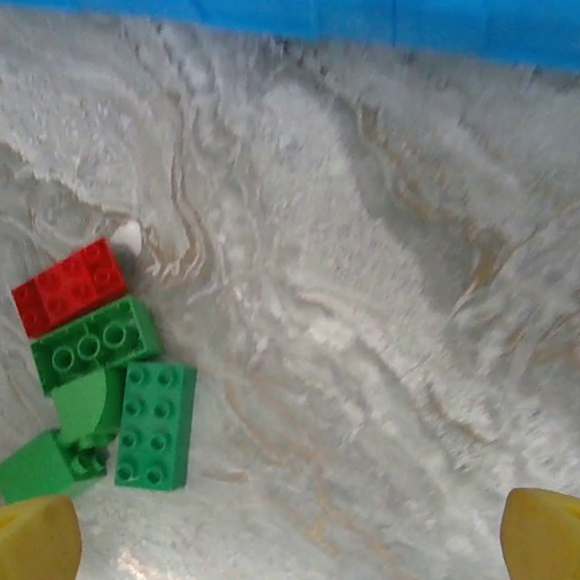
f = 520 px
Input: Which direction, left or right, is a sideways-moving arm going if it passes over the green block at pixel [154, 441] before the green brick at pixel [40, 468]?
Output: left
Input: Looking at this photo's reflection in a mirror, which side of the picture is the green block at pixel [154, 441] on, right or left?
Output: right
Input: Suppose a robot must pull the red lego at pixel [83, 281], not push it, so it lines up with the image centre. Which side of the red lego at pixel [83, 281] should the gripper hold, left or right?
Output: right
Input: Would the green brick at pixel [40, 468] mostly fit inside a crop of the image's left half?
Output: yes
